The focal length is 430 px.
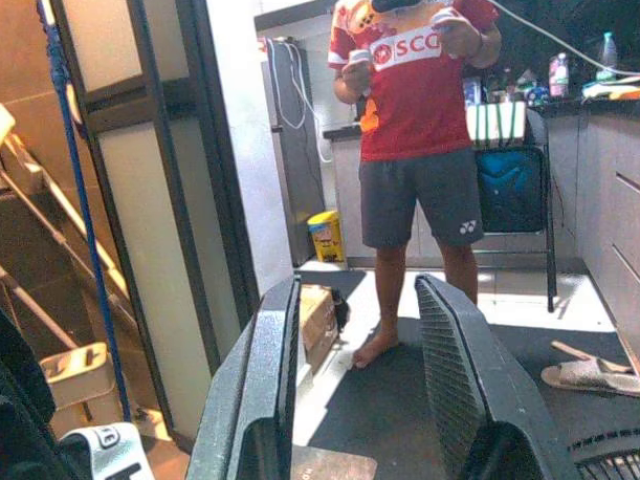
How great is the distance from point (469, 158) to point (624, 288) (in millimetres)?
601

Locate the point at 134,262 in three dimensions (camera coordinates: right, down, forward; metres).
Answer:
(-0.466, 0.055, 1.057)

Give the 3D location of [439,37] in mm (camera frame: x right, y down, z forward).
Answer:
(290, -493, 1019)

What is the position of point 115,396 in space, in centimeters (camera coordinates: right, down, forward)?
(-56.9, 43.5, 117.9)

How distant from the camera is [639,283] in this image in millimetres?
1137

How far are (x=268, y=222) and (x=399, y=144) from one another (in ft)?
1.427

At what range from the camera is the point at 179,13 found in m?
0.891

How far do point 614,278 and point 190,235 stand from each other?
1297 millimetres

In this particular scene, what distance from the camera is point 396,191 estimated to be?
1.252m

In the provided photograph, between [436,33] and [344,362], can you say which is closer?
[436,33]

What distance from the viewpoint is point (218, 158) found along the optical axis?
98.0cm

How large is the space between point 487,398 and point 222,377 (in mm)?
43

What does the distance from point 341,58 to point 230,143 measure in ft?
1.559

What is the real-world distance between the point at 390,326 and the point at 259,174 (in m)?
0.713

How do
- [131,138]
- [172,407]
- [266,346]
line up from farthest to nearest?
1. [172,407]
2. [131,138]
3. [266,346]

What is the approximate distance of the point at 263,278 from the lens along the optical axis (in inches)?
43.72

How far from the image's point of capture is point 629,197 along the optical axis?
1200 millimetres

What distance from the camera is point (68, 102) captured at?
105.0 cm

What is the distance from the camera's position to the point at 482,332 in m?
0.082

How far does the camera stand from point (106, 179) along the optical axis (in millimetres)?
1010

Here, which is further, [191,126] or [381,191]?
[381,191]

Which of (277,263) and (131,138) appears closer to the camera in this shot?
(131,138)

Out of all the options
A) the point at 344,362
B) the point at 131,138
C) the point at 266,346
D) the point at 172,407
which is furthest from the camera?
the point at 344,362
